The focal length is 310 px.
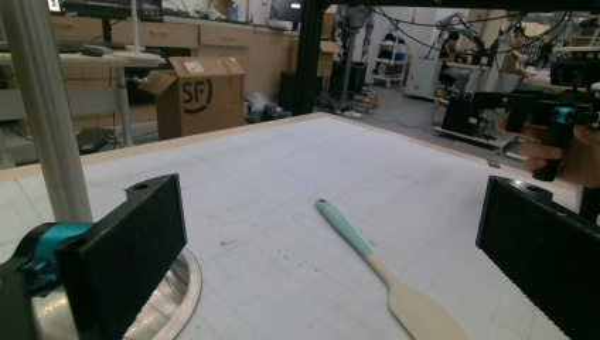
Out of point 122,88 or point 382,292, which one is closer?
point 382,292

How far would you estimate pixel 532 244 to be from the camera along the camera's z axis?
0.069 meters

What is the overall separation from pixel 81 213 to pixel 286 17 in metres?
4.033

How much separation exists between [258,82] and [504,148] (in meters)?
2.576

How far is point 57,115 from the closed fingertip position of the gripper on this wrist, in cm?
15.1

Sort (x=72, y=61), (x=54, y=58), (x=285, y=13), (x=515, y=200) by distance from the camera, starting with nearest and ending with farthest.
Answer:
(x=515, y=200) → (x=54, y=58) → (x=72, y=61) → (x=285, y=13)

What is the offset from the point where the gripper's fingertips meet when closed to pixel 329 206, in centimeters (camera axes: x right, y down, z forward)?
(2.4, 3.6, 24.0)

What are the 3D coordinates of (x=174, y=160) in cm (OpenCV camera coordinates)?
(-18.1, -1.2, 44.6)

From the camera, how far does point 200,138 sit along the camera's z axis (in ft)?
1.820

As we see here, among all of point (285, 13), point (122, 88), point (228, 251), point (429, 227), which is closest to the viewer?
point (228, 251)

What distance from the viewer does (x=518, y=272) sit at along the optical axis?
0.243 feet

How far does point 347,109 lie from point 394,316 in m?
3.617

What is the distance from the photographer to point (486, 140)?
9.866ft

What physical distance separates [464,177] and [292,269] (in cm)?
39.2

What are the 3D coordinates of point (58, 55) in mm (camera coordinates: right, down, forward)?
(-124, -58, 156)

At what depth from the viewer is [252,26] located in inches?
120.11

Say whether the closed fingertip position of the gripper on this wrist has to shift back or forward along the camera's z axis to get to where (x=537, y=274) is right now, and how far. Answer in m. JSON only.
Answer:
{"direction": "back", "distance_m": 0.044}

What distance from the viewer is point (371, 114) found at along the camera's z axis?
3.774 m

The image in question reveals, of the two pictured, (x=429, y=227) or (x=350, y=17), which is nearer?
(x=429, y=227)

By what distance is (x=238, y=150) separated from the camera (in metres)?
0.514

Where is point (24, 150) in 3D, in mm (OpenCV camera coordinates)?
(-1611, -107, 1786)

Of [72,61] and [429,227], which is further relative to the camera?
[72,61]

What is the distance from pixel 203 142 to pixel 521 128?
47.0 cm

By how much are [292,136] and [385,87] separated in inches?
214.41

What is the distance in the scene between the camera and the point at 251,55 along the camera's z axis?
3.129m

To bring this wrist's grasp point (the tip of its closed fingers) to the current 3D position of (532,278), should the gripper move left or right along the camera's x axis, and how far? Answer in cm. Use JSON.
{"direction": "right", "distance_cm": 4.3}

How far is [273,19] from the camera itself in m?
3.709
